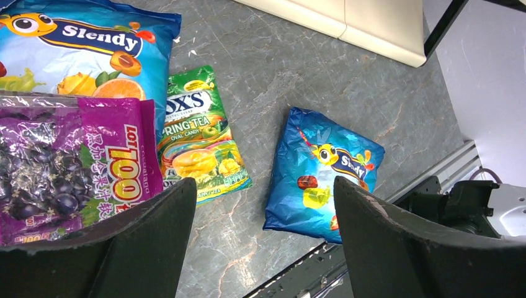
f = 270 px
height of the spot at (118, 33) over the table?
53 mm
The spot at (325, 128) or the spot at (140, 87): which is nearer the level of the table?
the spot at (325, 128)
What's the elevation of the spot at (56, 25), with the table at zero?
47 mm
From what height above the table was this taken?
348 mm
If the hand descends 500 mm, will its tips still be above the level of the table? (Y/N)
N
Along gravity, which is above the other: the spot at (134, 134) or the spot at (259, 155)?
the spot at (134, 134)
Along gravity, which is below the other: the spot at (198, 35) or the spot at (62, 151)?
the spot at (198, 35)
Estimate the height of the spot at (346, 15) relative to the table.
26 mm
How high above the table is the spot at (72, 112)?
112 mm
